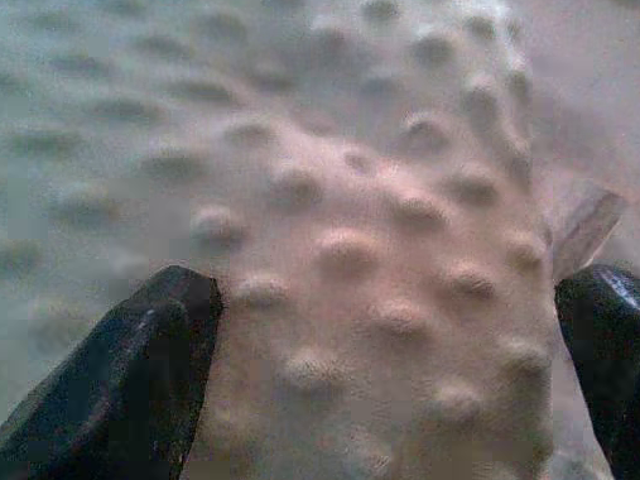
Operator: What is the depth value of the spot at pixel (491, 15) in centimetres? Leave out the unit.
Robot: 14.4
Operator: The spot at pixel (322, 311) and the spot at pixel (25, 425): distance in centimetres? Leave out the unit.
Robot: 5.3
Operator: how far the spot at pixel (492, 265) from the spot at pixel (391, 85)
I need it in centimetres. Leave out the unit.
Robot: 5.2
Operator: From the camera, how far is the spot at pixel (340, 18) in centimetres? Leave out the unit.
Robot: 13.4
